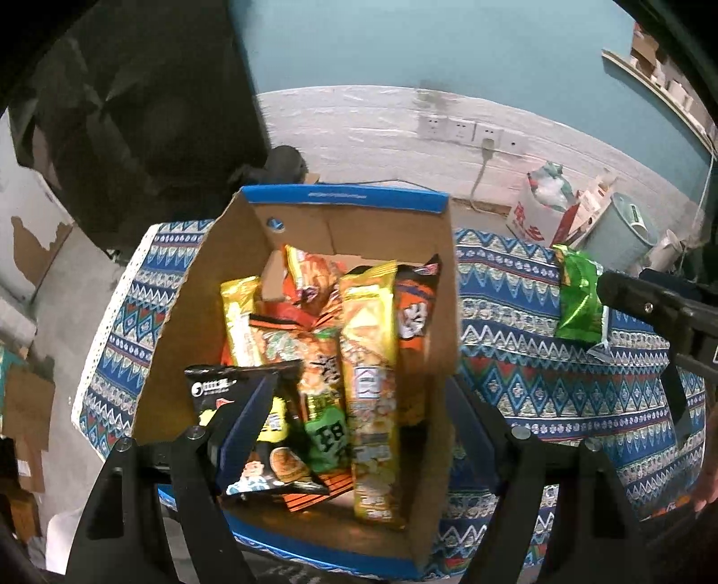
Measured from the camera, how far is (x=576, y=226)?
0.694 metres

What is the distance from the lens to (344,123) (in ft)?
2.410

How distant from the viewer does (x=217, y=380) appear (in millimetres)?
175

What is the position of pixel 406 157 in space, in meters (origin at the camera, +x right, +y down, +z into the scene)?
(0.161, -0.475, 0.807)

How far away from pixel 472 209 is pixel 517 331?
2.503 ft

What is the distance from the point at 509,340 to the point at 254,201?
332mm

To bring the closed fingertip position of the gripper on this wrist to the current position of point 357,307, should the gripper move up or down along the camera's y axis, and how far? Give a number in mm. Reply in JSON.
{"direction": "up", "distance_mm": 31}

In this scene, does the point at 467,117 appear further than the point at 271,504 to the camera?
Yes

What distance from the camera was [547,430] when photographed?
230mm

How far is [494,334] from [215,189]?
747 millimetres

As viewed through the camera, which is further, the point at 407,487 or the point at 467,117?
the point at 467,117

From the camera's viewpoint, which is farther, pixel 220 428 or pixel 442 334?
pixel 442 334

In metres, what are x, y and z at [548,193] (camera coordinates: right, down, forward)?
(0.546, -0.311, 0.602)

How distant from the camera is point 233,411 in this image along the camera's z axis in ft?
0.261

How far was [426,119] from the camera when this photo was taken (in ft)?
2.193

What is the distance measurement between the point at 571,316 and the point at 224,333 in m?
0.404

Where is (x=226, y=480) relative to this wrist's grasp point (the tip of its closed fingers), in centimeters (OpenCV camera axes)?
(-3.7, 1.6, -7.1)

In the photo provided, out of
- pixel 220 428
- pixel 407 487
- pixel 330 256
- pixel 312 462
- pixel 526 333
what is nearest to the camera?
pixel 220 428

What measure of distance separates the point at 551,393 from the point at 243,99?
3.181 feet

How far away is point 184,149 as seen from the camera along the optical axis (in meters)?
0.479

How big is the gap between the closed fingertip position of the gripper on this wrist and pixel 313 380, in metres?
0.074

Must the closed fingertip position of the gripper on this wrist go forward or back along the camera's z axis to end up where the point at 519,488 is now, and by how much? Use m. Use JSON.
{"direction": "back", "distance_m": 0.084}

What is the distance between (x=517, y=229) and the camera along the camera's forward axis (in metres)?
0.785

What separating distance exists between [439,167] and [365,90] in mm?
352

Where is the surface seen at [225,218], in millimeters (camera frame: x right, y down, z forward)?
(-139, -89, 257)

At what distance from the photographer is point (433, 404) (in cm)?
20.2

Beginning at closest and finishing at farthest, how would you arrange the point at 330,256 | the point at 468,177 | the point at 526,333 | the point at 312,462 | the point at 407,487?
1. the point at 312,462
2. the point at 407,487
3. the point at 526,333
4. the point at 330,256
5. the point at 468,177
